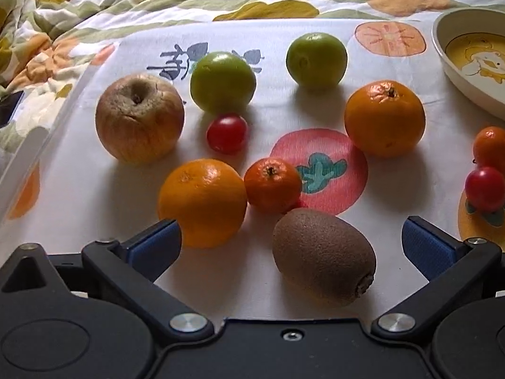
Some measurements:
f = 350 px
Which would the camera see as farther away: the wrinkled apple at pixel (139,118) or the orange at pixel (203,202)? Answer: The wrinkled apple.
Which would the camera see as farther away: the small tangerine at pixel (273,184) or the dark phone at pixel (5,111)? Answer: The dark phone.
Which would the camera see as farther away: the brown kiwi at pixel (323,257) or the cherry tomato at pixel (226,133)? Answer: The cherry tomato.
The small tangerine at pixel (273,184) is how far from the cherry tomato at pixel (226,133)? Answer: 6.5 centimeters.
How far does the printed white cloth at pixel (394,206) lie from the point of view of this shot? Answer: 23.5 centimeters.
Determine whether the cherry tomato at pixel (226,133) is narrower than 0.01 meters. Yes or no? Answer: No.
